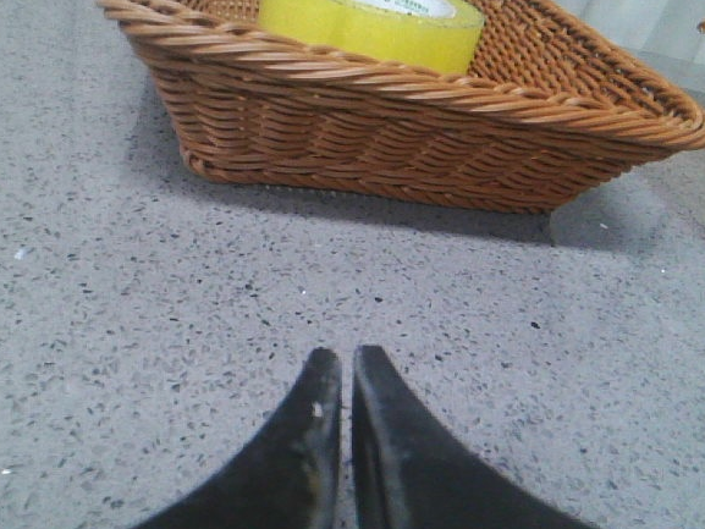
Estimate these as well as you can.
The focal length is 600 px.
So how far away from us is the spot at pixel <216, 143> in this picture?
About 220 mm.

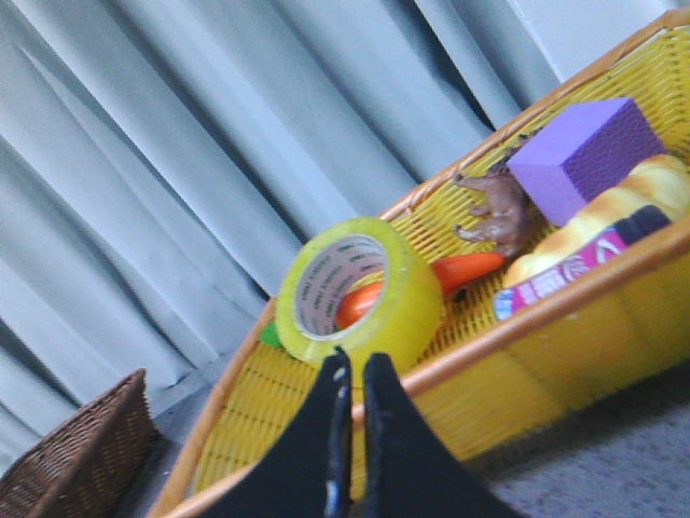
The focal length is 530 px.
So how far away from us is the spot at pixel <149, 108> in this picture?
About 613 mm.

